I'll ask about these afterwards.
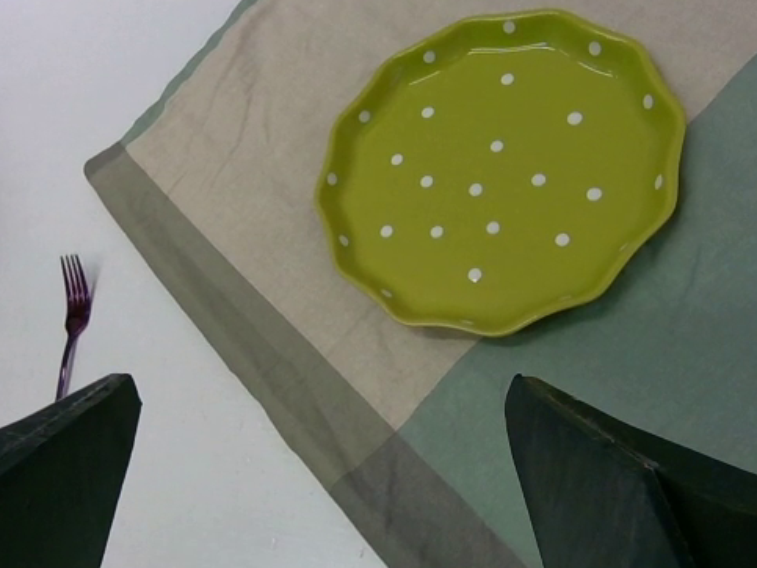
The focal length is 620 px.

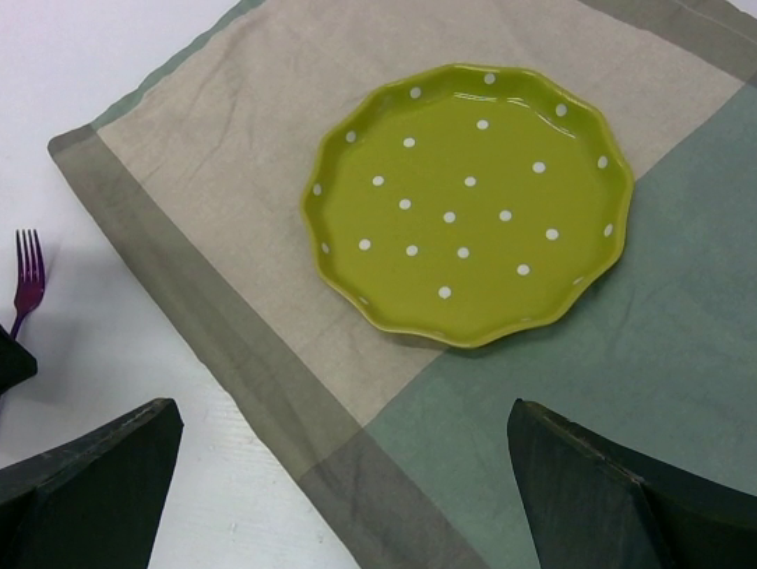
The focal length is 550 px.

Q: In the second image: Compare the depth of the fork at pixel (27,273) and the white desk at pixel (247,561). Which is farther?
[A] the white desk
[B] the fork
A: [B] the fork
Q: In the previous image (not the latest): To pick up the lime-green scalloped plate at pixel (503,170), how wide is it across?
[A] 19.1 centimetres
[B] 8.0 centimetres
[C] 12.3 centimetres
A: [A] 19.1 centimetres
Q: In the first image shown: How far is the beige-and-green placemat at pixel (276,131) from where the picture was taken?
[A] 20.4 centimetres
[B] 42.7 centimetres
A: [B] 42.7 centimetres
